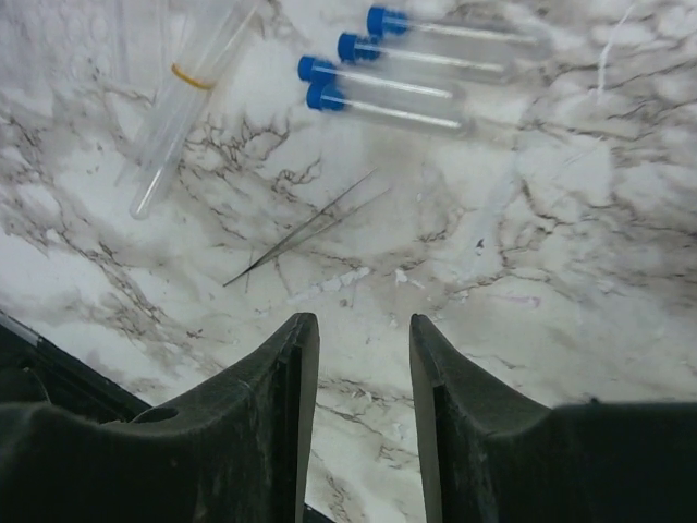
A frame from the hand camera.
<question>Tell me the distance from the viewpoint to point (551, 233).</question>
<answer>22 centimetres</answer>
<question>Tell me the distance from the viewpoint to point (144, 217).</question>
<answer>32 centimetres</answer>
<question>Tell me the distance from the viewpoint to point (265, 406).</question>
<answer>9 centimetres</answer>
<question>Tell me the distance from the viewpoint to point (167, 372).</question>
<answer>34 centimetres</answer>
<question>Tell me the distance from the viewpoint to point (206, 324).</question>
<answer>32 centimetres</answer>
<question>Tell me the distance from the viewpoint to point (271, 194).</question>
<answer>28 centimetres</answer>
